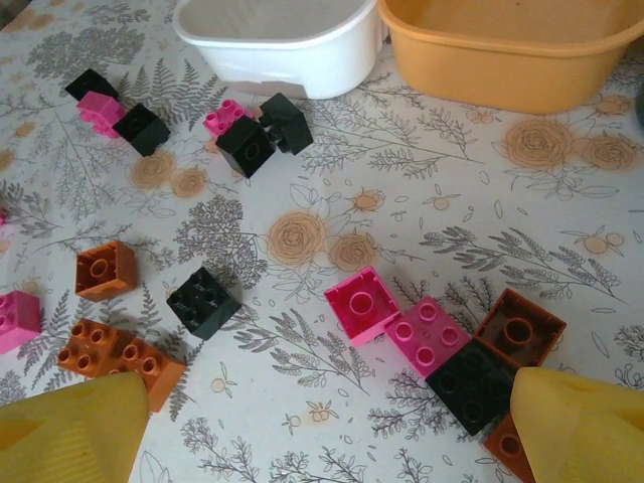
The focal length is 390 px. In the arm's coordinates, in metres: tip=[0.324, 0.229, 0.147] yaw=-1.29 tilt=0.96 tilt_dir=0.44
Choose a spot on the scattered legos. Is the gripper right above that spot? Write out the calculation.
Scattered legos: pixel (205, 300)
Going straight down, the gripper lands at: (381, 425)
Gap right in the image ≈ -0.097 m
Gap up in the image ≈ 0.069 m
Image right, in the arm's axes = (cos(yaw), sin(yaw)) = (cos(-1.29), sin(-1.29)) = (0.277, -0.961)
Image up, in the arm's axes = (-sin(yaw), cos(yaw)) = (0.961, 0.277)
Move = gap right · image right + gap up · image up = -0.097 · (0.277, -0.961) + 0.069 · (0.961, 0.277) = (0.039, 0.112) m
Goal = tip + move = (0.324, 0.229) + (0.039, 0.112) = (0.363, 0.341) m
Length of the move = √(0.039² + 0.112²) = 0.119 m
Lined up (within 0.02 m)? 0.119 ≥ 0.02, so no
